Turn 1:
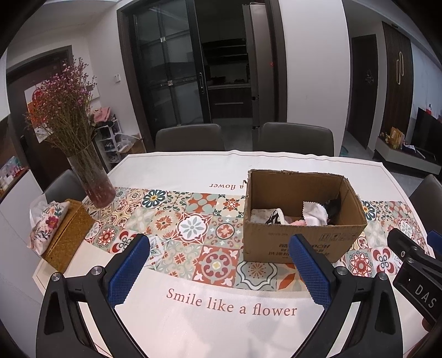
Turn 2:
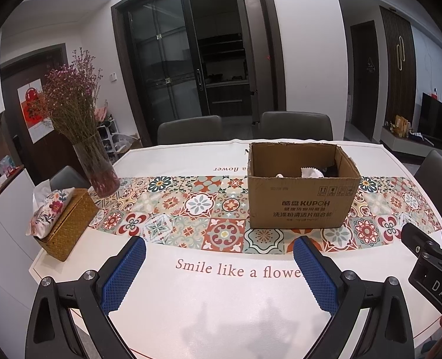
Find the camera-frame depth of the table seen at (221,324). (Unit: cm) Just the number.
24.3
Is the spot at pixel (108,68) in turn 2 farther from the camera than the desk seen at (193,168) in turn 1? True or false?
true
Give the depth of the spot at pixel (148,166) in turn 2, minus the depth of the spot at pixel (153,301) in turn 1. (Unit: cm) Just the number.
46.9
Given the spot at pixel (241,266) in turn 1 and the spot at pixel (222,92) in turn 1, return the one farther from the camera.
spot at pixel (222,92) in turn 1
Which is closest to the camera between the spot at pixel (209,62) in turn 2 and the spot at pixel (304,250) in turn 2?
spot at pixel (304,250) in turn 2
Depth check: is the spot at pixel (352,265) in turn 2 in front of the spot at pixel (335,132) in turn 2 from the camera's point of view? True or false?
true
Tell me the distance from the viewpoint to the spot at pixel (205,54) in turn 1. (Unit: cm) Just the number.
279.4
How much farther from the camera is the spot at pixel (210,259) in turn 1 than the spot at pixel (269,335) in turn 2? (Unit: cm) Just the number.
16.8
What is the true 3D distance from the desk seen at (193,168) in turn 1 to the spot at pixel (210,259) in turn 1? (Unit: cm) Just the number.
42.5
